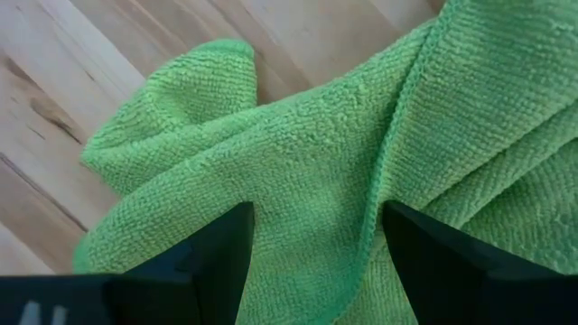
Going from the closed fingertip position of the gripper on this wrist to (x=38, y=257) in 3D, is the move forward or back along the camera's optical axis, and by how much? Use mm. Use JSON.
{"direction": "forward", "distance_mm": 58}

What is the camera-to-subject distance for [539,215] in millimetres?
105

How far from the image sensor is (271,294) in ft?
0.404

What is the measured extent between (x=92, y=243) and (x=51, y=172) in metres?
0.069

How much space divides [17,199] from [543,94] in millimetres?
241

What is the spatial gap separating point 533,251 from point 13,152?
9.60 inches

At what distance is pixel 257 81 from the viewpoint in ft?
0.411

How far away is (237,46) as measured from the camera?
0.380ft

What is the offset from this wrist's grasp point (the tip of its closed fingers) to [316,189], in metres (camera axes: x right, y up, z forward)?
(-0.001, 0.009, 0.002)

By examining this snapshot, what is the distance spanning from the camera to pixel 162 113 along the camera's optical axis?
116 mm

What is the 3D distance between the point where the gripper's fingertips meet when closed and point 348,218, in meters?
0.013

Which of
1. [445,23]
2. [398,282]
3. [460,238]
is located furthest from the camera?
[398,282]

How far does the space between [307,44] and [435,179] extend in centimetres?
7.0

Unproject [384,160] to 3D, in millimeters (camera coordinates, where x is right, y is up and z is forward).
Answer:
(33, 1, 105)

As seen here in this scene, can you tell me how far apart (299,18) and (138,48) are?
0.074 metres

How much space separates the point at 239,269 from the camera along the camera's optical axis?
0.088 meters

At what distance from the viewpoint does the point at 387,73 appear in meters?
0.098

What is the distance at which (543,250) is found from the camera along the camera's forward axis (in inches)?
4.19

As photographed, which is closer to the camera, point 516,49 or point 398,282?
point 516,49

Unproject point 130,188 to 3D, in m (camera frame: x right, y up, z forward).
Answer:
(-0.066, -0.010, 0.119)

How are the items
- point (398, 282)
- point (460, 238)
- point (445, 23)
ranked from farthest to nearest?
1. point (398, 282)
2. point (445, 23)
3. point (460, 238)

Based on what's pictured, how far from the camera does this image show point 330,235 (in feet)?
0.381

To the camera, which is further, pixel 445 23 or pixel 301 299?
pixel 301 299

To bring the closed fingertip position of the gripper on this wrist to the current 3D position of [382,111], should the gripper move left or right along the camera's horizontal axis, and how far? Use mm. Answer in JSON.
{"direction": "right", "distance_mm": 21}

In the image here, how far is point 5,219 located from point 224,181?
0.487ft

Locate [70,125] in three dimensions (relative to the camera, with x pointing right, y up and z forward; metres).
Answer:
(-0.109, 0.019, 0.144)

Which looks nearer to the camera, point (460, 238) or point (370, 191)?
point (460, 238)
